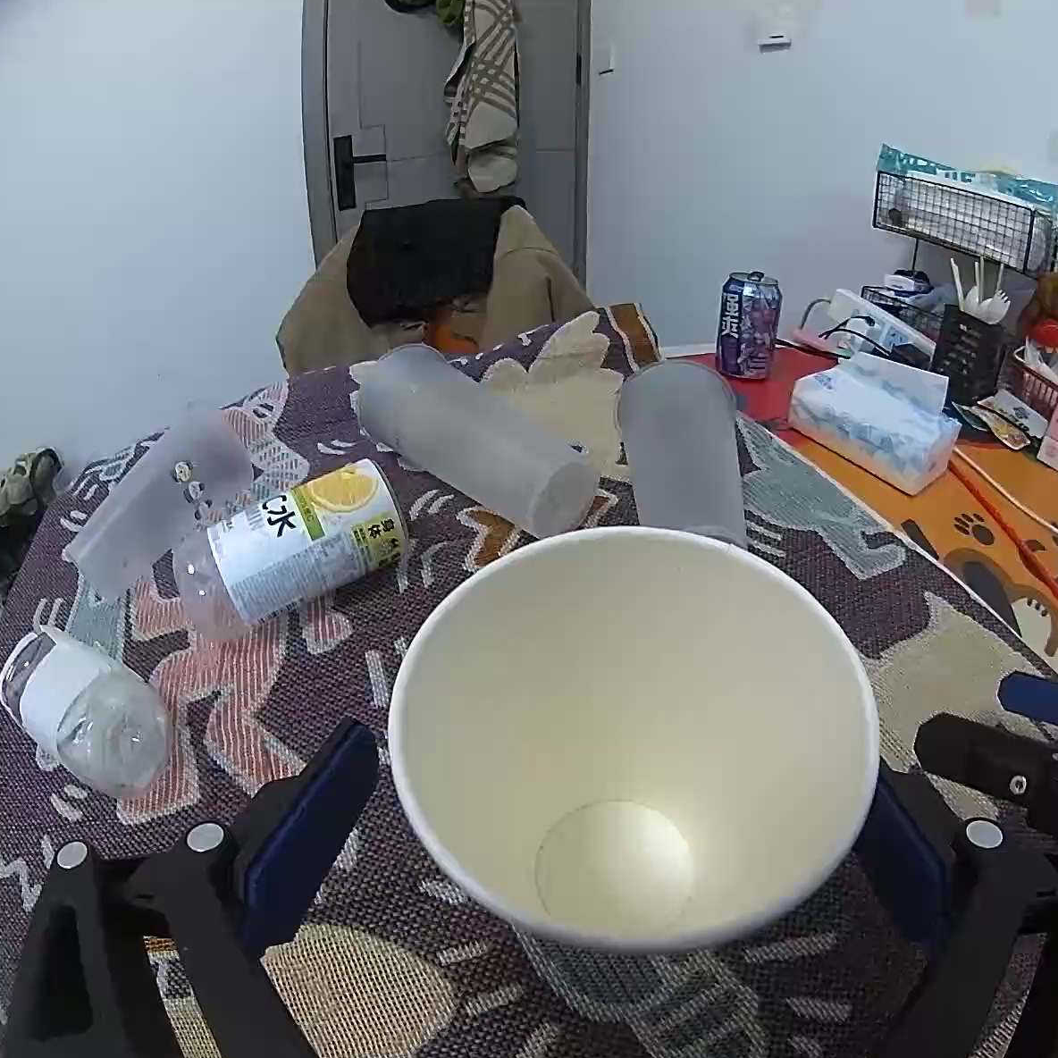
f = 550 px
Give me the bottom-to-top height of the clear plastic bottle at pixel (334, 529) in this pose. 2.4 inches
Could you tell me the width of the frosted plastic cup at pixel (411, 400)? 2.7 inches
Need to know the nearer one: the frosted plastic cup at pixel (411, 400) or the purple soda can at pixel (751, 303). The frosted plastic cup
